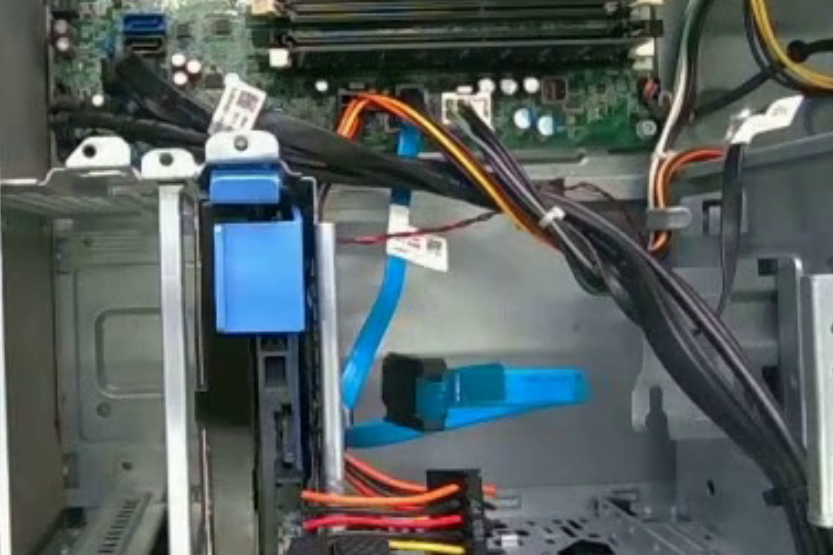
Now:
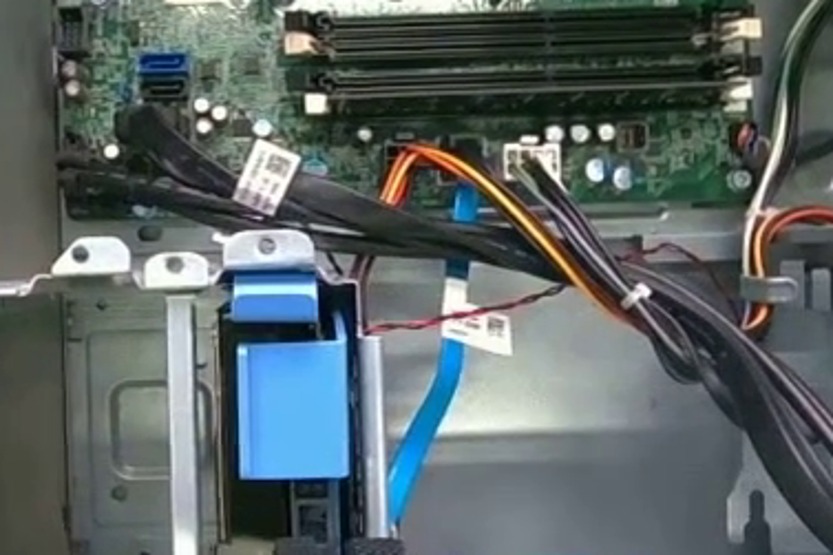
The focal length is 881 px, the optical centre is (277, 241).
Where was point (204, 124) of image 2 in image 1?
[180, 77]
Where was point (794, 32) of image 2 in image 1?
[692, 0]
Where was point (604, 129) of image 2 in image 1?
[529, 82]
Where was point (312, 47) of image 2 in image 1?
[276, 9]
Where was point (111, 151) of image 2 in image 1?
[97, 100]
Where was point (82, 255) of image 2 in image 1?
[91, 151]
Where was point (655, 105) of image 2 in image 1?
[573, 62]
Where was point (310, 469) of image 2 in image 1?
[273, 325]
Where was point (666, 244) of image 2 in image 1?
[584, 183]
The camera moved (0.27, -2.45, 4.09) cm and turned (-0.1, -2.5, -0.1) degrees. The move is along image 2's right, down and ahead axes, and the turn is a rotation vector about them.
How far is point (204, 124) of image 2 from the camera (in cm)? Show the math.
In image 1: (180, 77)
Lens distortion: small
With the camera's turn undone = (180, 77) rotated by (0.1, 2.5, 0.1) degrees = (219, 76)
Disparity in y = 76 - 124 = -48 px
Pixels from centre = 76 - 241 = -165 px
Depth = (focal length * move down - pixels from centre * move ahead) / disparity = (881 * (-2.45) - (-165) * 4.09) / (-48) = (-2158.45 - (-674.85)) / (-48) = -1483.6 / (-48) = 30.9 cm
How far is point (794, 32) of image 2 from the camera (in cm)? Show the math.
In image 1: (692, 0)
Lens distortion: small
With the camera's turn undone = (692, 0) rotated by (0.1, 2.5, 0.1) degrees = (741, -6)
Disparity in x = 741 - 794 = -53 px
Pixels from centre = 741 - 277 = 464 px
Depth = (focal length * move right - pixels from centre * move ahead) / disparity = (881 * 0.27 - 464 * 4.09) / (-53) = (237.87 - 1897.76) / (-53) = -1659.89 / (-53) = 31.3 cm
